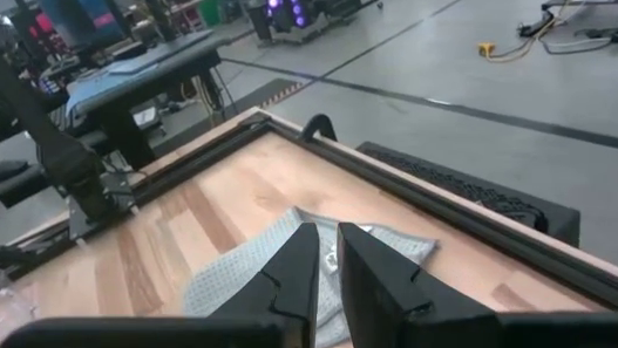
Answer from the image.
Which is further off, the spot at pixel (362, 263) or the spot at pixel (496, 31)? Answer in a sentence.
The spot at pixel (496, 31), it's more distant.
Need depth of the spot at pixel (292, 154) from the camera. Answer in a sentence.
It's roughly 0.69 metres from the lens.
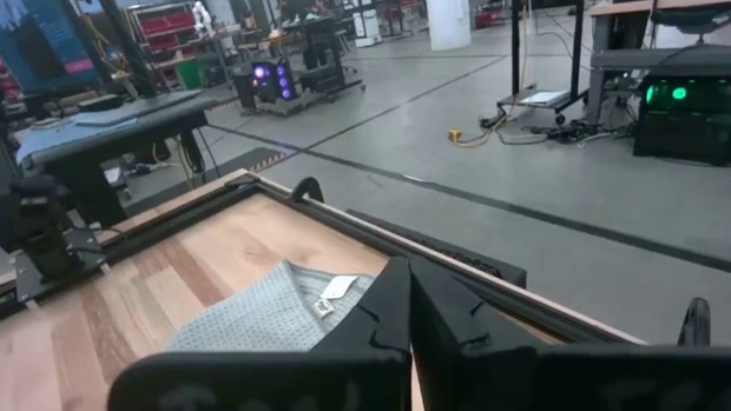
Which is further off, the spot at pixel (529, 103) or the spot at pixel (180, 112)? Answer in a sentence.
The spot at pixel (529, 103), it's more distant.
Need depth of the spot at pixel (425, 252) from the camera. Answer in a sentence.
It's roughly 0.52 metres from the lens.
